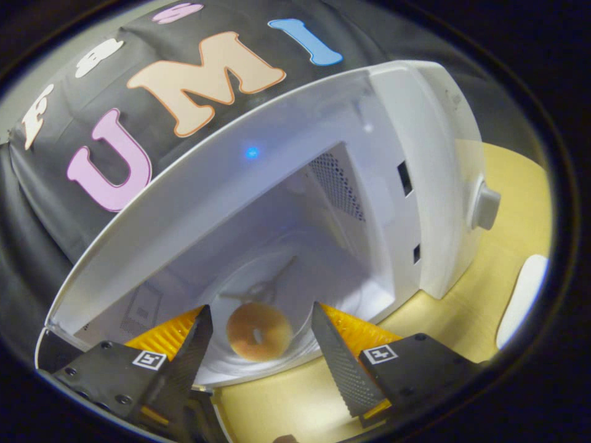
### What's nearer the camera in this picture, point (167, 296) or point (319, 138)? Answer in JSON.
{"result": "point (319, 138)"}

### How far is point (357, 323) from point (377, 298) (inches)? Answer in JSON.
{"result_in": 3.5}

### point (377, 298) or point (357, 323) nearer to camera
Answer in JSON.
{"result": "point (357, 323)"}

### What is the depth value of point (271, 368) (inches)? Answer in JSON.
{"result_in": 6.1}

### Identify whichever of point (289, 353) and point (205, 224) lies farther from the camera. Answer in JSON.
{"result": "point (289, 353)"}

